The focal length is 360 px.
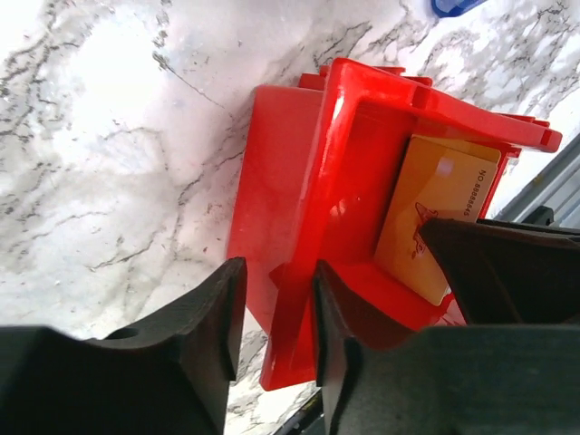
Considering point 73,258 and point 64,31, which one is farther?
point 73,258

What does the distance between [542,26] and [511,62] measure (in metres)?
0.04

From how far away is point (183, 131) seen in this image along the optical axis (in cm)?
16.2

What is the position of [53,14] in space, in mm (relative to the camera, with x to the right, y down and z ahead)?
(-86, -74, 125)

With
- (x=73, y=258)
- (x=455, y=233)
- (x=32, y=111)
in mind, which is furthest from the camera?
(x=455, y=233)

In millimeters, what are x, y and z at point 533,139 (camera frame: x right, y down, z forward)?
(106, -37, 156)

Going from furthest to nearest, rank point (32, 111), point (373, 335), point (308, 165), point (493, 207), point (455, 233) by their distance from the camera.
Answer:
point (493, 207)
point (455, 233)
point (32, 111)
point (308, 165)
point (373, 335)

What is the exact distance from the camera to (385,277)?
0.754 feet

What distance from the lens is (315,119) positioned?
122 millimetres

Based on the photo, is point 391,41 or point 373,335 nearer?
point 373,335

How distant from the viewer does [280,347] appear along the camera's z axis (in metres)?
0.13

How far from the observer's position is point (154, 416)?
0.195 ft

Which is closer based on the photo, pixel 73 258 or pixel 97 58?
pixel 97 58

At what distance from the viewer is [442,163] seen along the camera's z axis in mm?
203

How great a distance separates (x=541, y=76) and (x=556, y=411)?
1.082 ft

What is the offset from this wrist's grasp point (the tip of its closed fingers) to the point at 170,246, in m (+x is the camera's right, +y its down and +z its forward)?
(-0.055, -0.006, 0.030)

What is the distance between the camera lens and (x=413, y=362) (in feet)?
0.12

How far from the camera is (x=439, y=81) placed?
226 mm

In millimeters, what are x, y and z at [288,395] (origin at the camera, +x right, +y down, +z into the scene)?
(-3, 132, 268)

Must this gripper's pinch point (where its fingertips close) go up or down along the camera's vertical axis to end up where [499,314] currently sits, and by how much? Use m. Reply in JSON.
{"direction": "down", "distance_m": 0.025}

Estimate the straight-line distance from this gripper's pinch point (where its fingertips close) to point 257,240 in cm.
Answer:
1.8

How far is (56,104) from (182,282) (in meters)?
0.10

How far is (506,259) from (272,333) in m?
0.12

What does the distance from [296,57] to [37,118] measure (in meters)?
0.12

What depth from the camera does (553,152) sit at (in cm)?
17.2

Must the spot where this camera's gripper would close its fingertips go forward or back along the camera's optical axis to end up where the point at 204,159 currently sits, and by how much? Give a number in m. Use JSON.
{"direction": "forward", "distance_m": 0.022}

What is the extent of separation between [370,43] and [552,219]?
0.955ft
